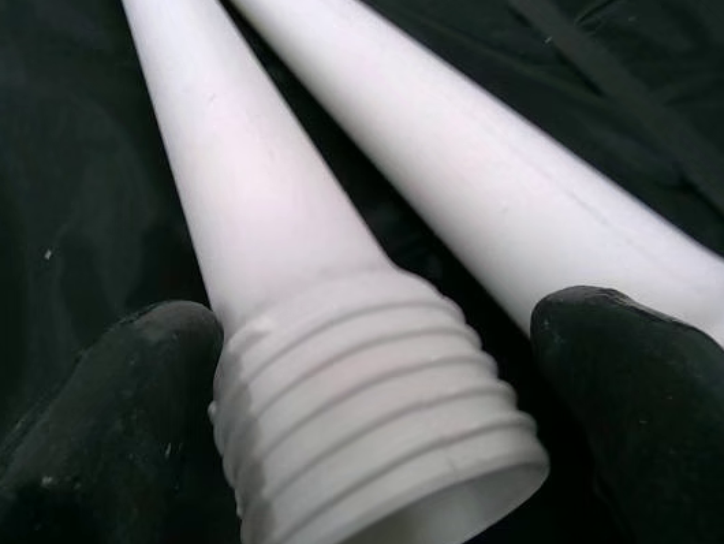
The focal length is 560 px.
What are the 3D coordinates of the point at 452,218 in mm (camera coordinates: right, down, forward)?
(21, -13, 132)

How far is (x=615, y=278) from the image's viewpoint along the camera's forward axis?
0.105 meters

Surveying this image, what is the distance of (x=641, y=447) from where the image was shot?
71 mm

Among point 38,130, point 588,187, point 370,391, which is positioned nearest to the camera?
point 370,391

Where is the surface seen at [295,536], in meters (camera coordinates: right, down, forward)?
(-0.009, 0.036, 0.075)

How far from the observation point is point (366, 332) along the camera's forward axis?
86 mm

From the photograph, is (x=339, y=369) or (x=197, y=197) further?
(x=197, y=197)

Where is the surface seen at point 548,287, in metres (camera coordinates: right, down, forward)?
(0.036, 0.003, 0.110)

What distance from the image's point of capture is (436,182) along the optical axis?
0.440 feet

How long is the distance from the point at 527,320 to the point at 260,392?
0.193 feet

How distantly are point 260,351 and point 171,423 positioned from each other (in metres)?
0.020

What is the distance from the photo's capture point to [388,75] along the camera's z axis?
14.8cm

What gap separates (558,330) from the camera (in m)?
0.090

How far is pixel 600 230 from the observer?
0.368ft

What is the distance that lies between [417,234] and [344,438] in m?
0.091

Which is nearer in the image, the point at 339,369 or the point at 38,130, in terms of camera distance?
the point at 339,369

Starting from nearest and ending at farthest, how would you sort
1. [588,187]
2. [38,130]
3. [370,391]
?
[370,391] → [588,187] → [38,130]

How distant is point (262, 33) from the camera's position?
0.187m

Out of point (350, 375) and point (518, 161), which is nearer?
point (350, 375)

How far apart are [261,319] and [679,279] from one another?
0.076m

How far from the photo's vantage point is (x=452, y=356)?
8.9 centimetres

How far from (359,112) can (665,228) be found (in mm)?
82
